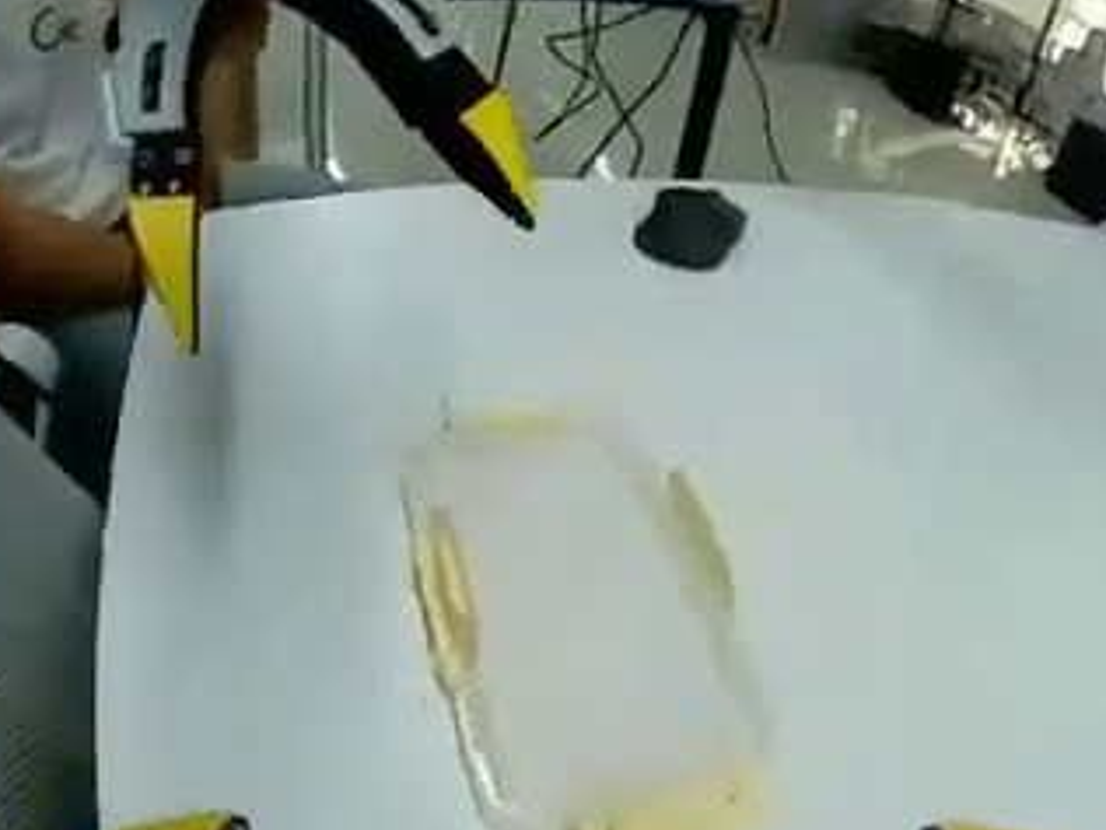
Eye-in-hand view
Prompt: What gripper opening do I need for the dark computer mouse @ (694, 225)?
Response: 0.055 metres.

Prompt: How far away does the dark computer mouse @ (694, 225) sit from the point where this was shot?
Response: 0.457 metres.

